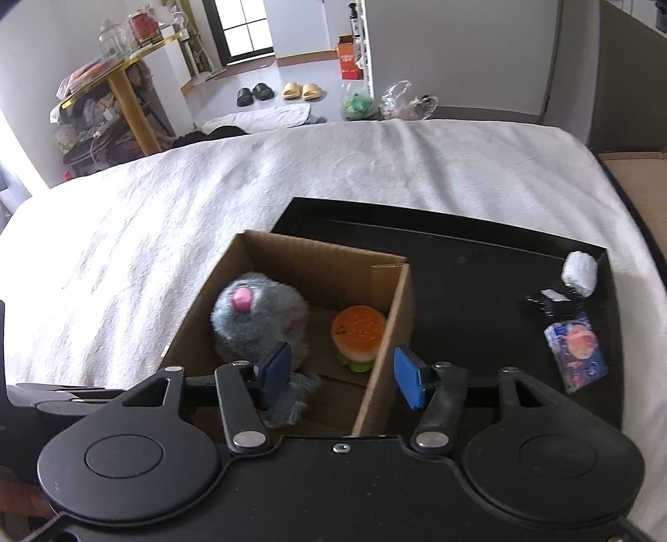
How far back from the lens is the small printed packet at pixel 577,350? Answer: 22.0 cm.
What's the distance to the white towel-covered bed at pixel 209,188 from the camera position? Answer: 47.9 cm.
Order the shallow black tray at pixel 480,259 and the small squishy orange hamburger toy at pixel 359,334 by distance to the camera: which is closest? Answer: The small squishy orange hamburger toy.
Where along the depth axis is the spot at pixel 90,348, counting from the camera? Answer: 31.2 cm.
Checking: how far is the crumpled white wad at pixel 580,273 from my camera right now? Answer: 25.7 cm.
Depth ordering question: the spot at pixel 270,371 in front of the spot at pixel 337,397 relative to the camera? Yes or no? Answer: Yes.
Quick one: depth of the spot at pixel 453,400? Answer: 7.2 cm.
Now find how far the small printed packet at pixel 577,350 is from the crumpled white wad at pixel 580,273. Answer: 8.6 cm.
